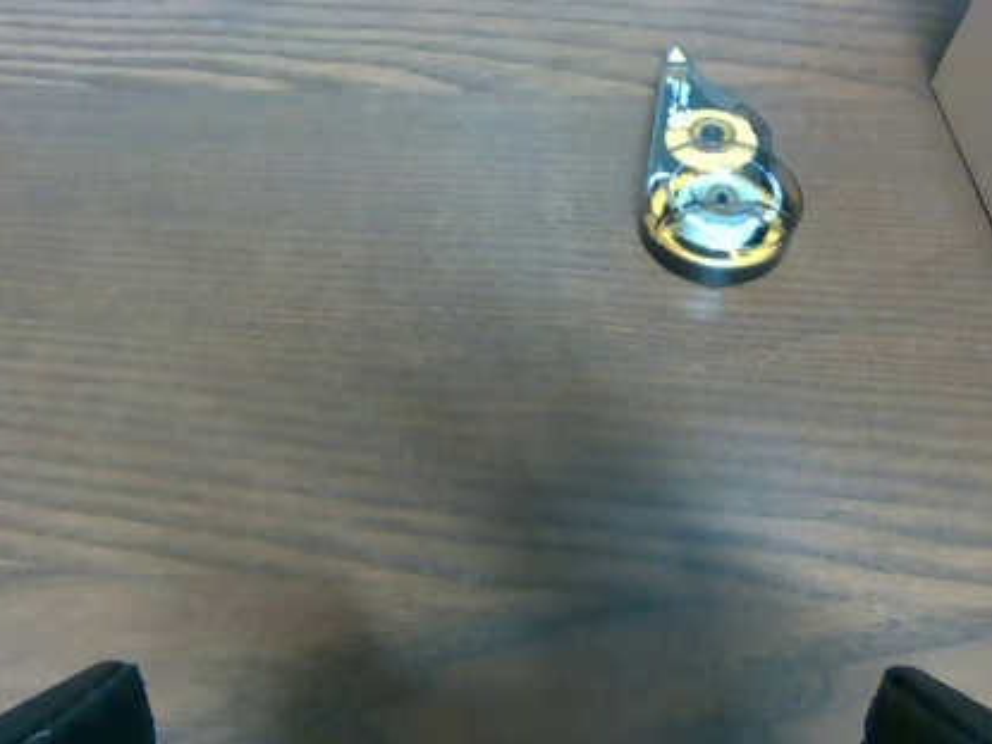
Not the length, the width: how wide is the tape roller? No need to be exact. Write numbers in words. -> five centimetres
